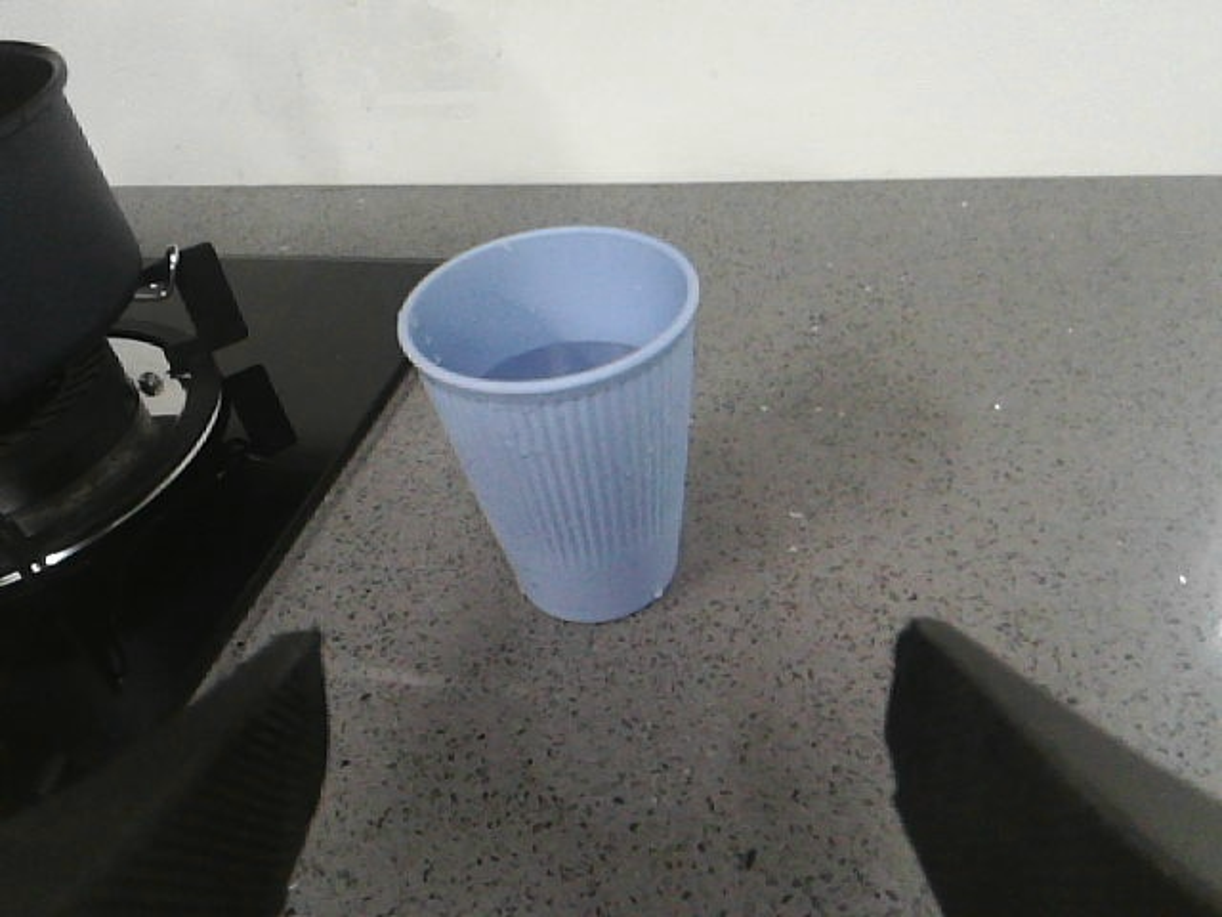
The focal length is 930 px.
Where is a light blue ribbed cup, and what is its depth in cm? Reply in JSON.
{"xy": [562, 432], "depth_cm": 23.4}
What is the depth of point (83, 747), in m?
0.28
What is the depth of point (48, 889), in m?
0.06
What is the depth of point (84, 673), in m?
0.31
